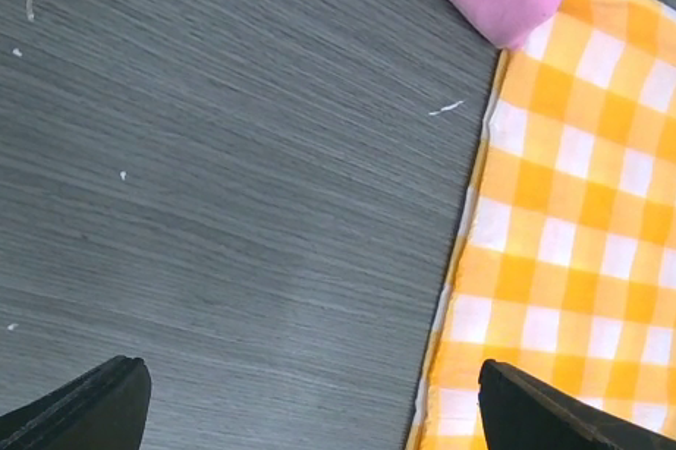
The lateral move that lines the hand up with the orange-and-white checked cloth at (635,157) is 18.8 cm right.
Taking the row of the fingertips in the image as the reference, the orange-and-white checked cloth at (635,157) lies above it.
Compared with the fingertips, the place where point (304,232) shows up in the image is higher.
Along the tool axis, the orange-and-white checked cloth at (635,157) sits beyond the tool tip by 19.9 cm.
